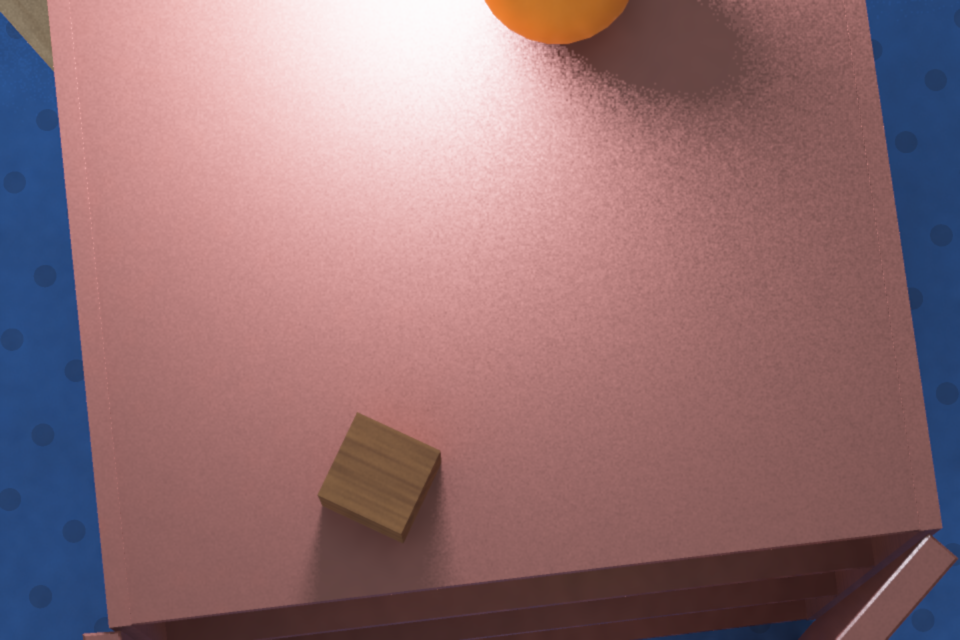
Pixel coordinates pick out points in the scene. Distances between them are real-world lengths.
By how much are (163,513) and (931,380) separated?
548mm

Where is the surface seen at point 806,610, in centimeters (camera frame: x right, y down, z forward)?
(16.1, 14.3, 153.8)

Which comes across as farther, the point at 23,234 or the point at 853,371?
the point at 23,234

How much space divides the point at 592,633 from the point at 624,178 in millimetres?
426

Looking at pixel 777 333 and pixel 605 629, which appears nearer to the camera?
pixel 777 333

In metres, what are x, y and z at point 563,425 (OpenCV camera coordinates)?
(0.031, 0.039, 1.148)

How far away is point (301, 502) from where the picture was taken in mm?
1143

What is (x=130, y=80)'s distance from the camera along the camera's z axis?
117.1 centimetres

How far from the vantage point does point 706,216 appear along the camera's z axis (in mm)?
1162

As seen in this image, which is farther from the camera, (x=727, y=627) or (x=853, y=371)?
(x=727, y=627)

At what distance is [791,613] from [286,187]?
1.570ft

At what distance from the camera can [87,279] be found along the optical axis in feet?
3.80

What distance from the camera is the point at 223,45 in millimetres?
1173

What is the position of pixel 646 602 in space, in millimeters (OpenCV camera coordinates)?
(75, 127, 1405)

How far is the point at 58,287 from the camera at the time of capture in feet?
5.17

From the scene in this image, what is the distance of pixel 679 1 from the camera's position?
117.6 cm

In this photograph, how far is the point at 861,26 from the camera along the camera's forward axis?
1174 millimetres

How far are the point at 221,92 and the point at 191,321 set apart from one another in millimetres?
88

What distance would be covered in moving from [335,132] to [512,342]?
104 mm

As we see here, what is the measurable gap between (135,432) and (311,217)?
0.10m

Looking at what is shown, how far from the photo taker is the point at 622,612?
1404 mm
